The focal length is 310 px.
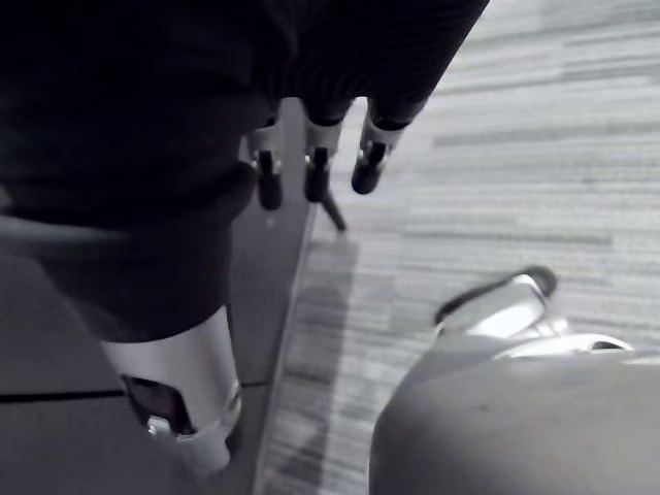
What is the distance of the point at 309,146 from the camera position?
130 millimetres

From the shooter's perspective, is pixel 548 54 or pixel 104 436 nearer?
pixel 104 436

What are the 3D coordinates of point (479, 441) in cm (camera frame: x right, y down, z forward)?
(6.2, 7.3, 12.3)

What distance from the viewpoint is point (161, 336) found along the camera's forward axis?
0.065m

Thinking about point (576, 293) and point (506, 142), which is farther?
point (506, 142)

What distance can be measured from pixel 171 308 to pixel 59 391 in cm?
19.9

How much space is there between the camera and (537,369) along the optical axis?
0.156 metres

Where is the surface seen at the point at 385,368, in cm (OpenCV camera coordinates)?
(11.4, 20.1, 56.3)

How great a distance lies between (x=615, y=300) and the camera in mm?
459

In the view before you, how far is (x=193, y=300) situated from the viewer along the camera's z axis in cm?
6.6

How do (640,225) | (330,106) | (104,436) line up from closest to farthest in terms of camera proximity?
(330,106), (104,436), (640,225)

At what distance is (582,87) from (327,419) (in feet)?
2.541

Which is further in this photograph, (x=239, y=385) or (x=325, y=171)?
(x=239, y=385)

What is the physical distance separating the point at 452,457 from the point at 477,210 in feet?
1.769

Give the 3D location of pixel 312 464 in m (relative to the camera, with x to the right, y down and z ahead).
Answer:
(-0.017, 0.378, 0.565)

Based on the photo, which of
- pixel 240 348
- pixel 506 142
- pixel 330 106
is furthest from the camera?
pixel 506 142

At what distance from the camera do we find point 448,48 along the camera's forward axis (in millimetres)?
70

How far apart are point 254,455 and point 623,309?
0.566 m

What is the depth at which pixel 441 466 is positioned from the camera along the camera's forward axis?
0.124 m

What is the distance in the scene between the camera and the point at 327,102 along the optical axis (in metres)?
0.080

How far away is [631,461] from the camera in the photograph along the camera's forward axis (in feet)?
0.304

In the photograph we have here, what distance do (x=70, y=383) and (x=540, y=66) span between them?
2.822 feet

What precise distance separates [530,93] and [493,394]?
68.3 centimetres
